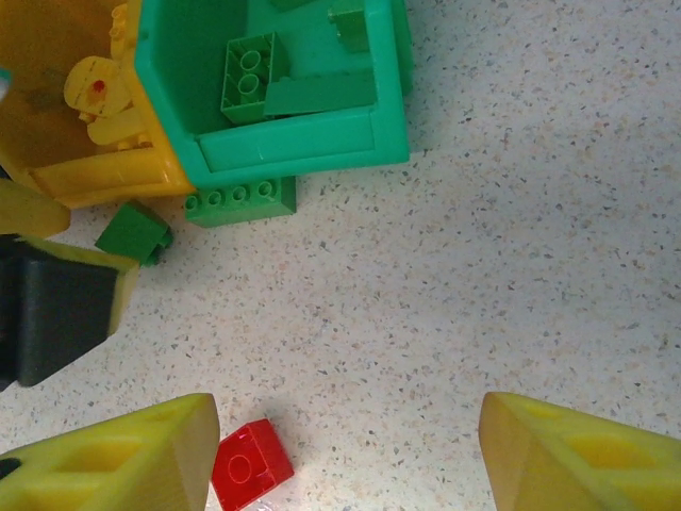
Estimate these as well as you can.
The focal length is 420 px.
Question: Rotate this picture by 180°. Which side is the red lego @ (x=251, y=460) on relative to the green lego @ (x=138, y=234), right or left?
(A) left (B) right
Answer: (A)

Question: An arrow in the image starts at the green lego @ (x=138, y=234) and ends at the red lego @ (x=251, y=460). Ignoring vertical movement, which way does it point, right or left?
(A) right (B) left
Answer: (A)

